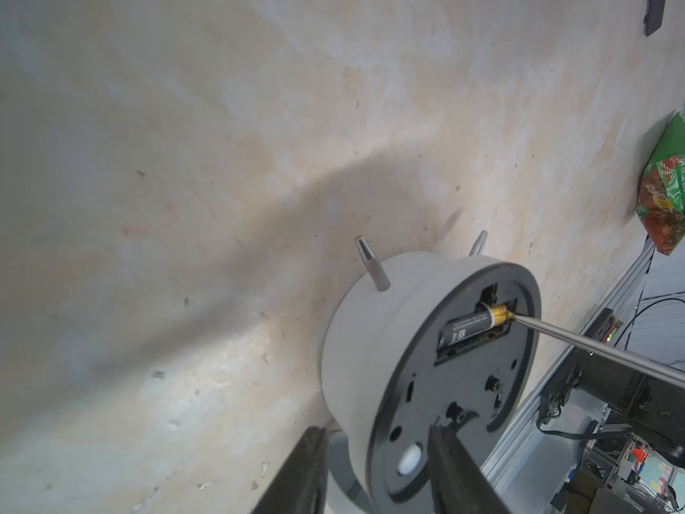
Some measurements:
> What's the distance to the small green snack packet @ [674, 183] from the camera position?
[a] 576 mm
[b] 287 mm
[b] 287 mm
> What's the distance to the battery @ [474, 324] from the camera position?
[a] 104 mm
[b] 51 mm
[a] 104 mm
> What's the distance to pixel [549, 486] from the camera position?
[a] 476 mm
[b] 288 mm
[a] 476 mm
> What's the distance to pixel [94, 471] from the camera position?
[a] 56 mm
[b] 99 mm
[b] 99 mm
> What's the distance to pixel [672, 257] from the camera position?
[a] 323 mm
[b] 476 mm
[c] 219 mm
[b] 476 mm
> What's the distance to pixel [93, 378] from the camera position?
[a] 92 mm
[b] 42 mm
[a] 92 mm
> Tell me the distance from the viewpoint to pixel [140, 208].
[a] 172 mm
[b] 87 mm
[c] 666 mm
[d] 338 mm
[b] 87 mm
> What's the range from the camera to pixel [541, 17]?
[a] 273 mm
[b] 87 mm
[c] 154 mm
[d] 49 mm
[c] 154 mm
